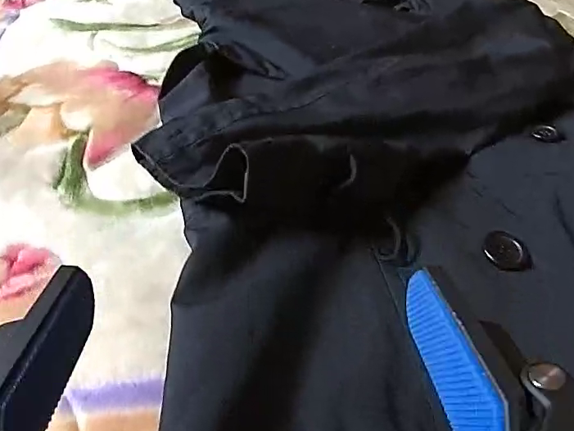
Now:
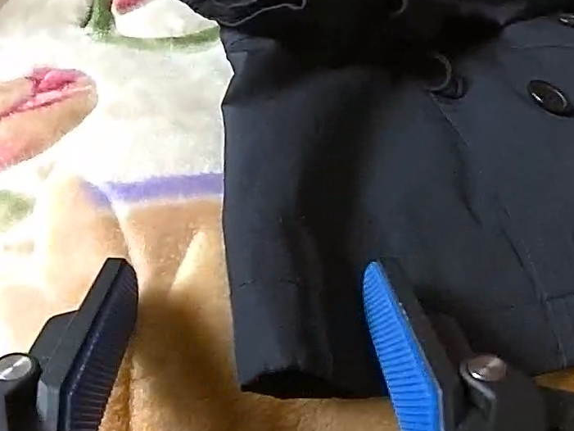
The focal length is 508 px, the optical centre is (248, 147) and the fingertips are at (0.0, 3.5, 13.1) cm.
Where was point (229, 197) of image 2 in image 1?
[164, 419]
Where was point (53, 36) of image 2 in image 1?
[27, 201]
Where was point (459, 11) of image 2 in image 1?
[420, 155]
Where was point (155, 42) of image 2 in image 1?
[122, 206]
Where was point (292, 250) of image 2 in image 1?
out of view
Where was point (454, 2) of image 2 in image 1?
[415, 146]
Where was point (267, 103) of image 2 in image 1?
[213, 299]
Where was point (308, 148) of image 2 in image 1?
[245, 352]
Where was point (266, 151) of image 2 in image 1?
[205, 358]
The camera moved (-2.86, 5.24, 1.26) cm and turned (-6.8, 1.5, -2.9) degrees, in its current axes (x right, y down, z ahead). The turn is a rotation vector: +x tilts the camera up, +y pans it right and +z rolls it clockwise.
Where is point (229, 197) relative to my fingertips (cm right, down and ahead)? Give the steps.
In image 1: (164, 419)
Lens distortion: too large to triangulate
Estimated depth ≈ 13.8 cm
Right of the camera = (x − centre x) × depth / focal length = (229 − 248) × 13.8 / 508 = -0.5 cm
Down from the camera = (y − centre y) × depth / focal length = (197 − 147) × 13.8 / 508 = 1.4 cm
Offset = (right, down, depth) − fingertips = (-0.5, 1.4, 13.8) − (0.0, 3.5, 13.1) = (-0.5, -2.1, 0.7) cm
If I closed now, would that point be between the fingertips? no
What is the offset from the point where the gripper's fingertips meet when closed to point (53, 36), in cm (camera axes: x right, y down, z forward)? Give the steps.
In image 1: (27, 201)
Lens distortion: too large to triangulate
Estimated depth ≈ 25.1 cm
Right of the camera ≈ -10.3 cm
Down from the camera ≈ -5.9 cm
Offset = (right, down, depth) − fingertips = (-10.3, -5.9, 25.1) − (0.0, 3.5, 13.1) = (-10.3, -9.4, 12.0) cm
If I closed now, would that point be between the fingertips? no
